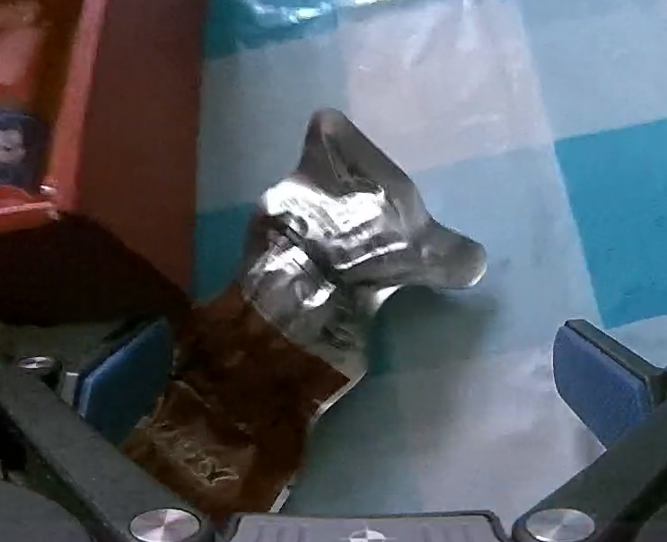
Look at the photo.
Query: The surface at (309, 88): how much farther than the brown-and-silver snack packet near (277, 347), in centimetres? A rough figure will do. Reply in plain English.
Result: Close to 4 centimetres.
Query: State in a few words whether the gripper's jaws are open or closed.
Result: Wide open
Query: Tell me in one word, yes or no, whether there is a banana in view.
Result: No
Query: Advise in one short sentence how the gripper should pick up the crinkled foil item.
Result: Close the jaws gently across its narrow middle, since the thin foil crumples easily.
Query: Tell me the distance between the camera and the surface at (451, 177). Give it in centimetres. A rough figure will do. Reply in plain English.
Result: Approximately 19 centimetres.
